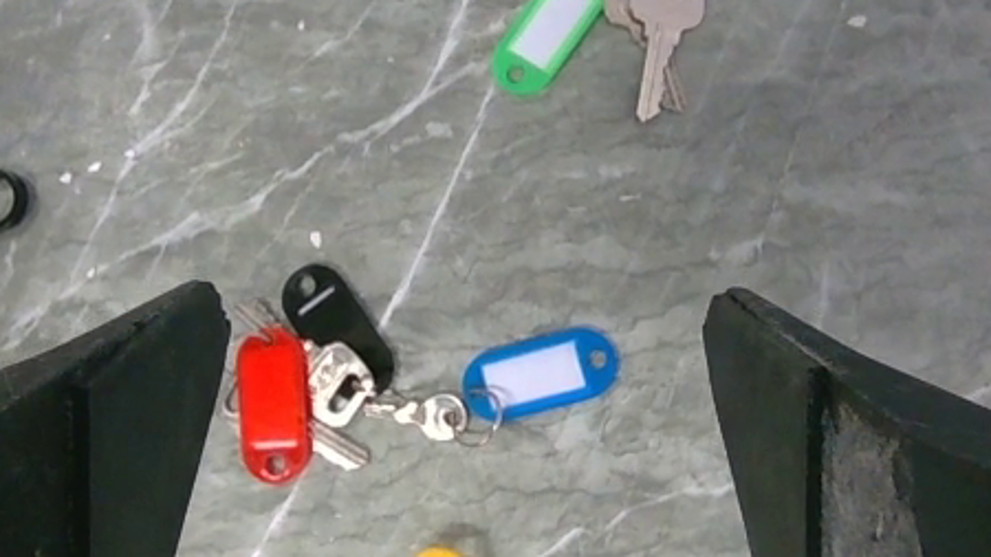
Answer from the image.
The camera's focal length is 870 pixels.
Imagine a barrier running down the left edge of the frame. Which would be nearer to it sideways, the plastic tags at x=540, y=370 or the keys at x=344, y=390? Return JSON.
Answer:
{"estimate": "the keys"}
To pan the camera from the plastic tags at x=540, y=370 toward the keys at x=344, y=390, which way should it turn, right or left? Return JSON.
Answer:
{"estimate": "left"}
